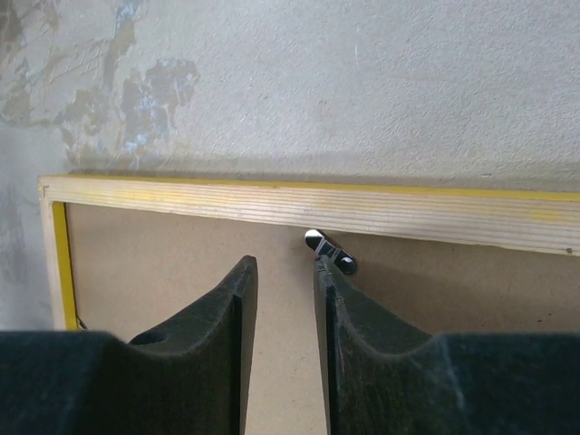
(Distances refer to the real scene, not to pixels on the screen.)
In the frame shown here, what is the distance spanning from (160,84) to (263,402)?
16.8cm

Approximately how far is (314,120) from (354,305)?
8.9 cm

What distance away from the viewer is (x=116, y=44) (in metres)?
0.218

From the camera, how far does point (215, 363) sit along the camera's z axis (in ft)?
0.219

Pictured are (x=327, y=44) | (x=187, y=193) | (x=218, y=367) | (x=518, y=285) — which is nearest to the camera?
(x=218, y=367)

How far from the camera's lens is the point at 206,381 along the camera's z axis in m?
0.060

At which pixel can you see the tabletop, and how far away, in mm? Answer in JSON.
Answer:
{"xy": [397, 82], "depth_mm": 140}

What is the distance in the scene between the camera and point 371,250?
14.9cm

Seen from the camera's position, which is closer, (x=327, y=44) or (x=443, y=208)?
(x=443, y=208)

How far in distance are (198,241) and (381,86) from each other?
110 millimetres

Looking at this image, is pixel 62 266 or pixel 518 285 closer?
pixel 518 285

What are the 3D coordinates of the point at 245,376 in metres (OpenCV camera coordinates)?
(-0.012, 0.043, 0.105)

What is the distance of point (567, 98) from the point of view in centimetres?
11.5

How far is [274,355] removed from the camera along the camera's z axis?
0.181m

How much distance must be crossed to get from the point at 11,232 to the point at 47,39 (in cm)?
15.8

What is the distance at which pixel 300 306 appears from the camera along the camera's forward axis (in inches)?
6.66

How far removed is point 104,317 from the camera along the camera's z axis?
0.244 metres

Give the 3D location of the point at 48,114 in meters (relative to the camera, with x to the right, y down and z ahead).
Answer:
(-0.162, -0.069, 0.263)

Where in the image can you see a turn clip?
(333, 250)
